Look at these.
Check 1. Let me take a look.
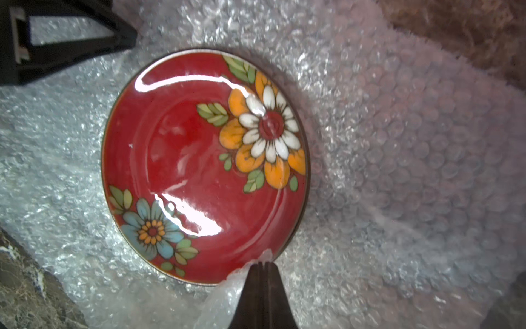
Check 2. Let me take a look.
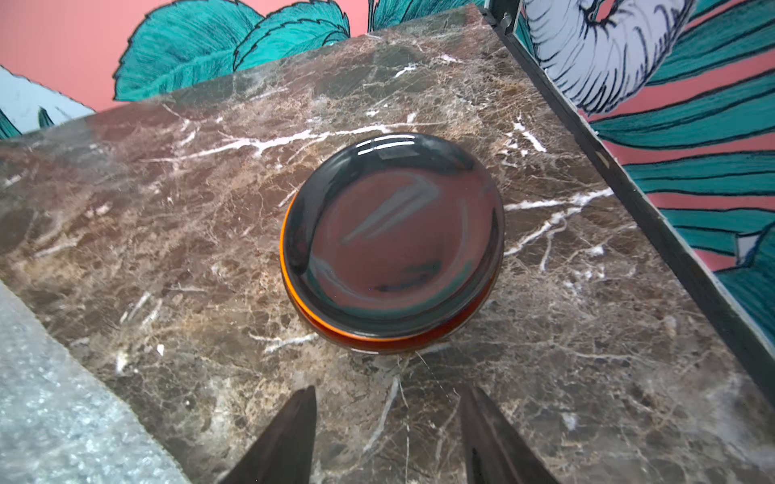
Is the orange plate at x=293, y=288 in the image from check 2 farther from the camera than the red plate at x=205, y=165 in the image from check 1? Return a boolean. true
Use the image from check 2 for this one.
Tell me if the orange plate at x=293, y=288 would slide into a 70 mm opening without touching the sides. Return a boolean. false
